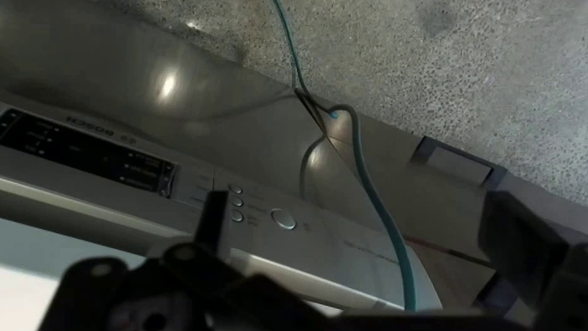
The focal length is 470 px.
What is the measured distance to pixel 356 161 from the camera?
45.1cm

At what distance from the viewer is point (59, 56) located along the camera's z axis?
0.516 meters

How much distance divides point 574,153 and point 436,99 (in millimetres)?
453

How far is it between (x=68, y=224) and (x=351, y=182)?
37.0cm

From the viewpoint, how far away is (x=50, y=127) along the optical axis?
12.29 inches

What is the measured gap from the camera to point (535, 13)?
1.116 meters

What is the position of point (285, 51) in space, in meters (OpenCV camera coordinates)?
(-0.021, -0.255, 1.042)

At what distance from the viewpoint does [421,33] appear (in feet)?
3.558

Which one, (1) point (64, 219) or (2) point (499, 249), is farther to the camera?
(1) point (64, 219)

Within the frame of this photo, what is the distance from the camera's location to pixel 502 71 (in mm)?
1164

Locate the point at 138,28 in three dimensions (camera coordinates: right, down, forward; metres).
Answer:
(-0.290, -0.256, 0.854)

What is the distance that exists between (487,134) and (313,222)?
988 mm

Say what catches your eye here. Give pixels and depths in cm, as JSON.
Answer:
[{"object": "large round button", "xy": [283, 219], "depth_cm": 35.8}, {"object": "dark display", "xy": [79, 149], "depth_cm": 30.8}]

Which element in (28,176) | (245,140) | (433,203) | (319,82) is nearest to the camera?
(28,176)

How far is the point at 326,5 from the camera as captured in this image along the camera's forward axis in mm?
1016

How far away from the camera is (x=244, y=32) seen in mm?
1009

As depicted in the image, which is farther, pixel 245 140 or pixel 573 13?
pixel 573 13

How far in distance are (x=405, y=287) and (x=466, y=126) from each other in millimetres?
978
